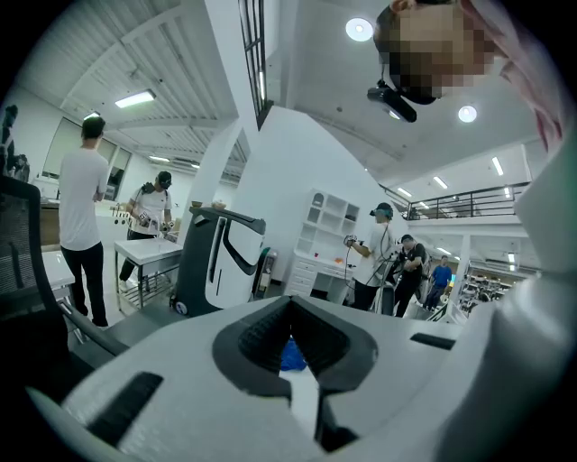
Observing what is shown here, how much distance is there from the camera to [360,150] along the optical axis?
5.628 m

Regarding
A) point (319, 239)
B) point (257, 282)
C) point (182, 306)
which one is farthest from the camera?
point (319, 239)

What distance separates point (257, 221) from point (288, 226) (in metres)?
1.263

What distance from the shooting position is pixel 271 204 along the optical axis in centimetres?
239.7

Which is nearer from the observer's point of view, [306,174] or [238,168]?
[306,174]

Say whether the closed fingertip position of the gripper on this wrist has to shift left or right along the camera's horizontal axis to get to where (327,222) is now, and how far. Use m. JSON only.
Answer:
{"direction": "right", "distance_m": 0.700}

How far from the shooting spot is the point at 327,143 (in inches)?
98.41

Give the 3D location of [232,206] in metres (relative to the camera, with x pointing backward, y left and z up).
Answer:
(-2.356, 1.019, 0.429)

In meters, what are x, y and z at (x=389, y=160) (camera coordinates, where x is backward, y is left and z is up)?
(-5.306, -4.982, 3.407)

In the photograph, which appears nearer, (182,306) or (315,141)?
(182,306)

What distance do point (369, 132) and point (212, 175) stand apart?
6.269 meters

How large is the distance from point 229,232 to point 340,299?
6.544ft

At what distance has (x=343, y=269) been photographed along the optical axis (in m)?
1.961

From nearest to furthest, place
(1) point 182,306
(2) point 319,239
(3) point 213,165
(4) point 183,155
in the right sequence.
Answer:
1. (1) point 182,306
2. (3) point 213,165
3. (2) point 319,239
4. (4) point 183,155

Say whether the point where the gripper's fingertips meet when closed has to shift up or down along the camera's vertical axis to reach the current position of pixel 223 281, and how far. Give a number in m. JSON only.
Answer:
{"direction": "down", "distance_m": 0.372}

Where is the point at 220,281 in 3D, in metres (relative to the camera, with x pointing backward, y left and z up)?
(-0.998, 0.549, -0.426)

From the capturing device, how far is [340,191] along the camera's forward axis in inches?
98.10

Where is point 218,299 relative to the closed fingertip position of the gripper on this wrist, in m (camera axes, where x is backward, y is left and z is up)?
(-0.878, 0.586, -0.526)

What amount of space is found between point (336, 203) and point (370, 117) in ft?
14.869

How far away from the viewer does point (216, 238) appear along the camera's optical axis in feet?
3.322

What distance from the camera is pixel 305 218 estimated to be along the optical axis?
224.7 cm

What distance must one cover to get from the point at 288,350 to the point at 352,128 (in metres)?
6.914

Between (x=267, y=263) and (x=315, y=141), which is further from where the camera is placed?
(x=315, y=141)

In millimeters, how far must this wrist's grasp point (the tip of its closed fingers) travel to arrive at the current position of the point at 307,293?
2015

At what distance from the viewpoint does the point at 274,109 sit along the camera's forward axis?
8.019ft

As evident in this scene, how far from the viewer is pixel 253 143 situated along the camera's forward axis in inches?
92.52

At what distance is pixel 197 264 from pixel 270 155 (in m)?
2.273
